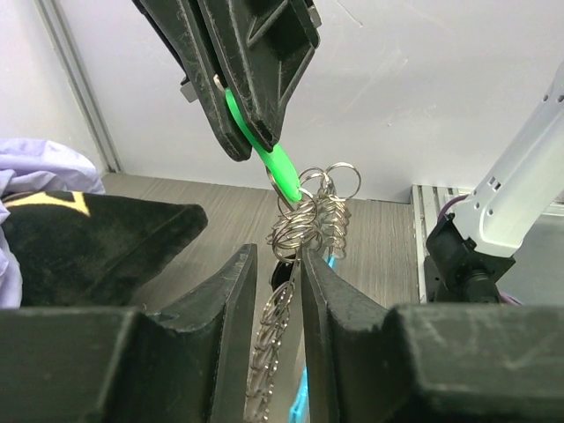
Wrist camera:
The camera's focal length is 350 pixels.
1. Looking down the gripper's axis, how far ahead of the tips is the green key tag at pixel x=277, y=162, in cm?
0.6 centimeters
